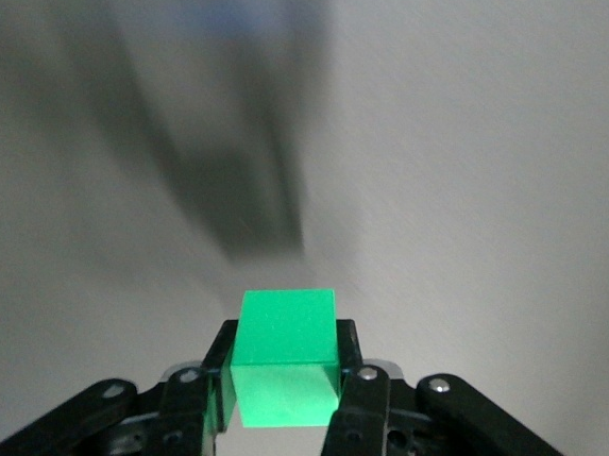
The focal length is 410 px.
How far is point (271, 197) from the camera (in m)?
0.17
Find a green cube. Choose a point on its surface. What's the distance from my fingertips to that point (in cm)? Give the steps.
Where the fingertips would meet: at (289, 361), depth ≈ 16.4 cm
Green cube: at (285, 357), depth ≈ 12.9 cm
Forward = object depth − fingertip depth = 12.9 − 16.4 = -3.5 cm
Right of the fingertips ≈ 0.1 cm
Down from the fingertips ≈ -1.5 cm
Total distance = √(forward² + right² + down²) = √((-3.5)² + 0.1² + (-1.5)²) = 3.8 cm
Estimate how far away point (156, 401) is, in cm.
11.5
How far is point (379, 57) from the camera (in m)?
0.14
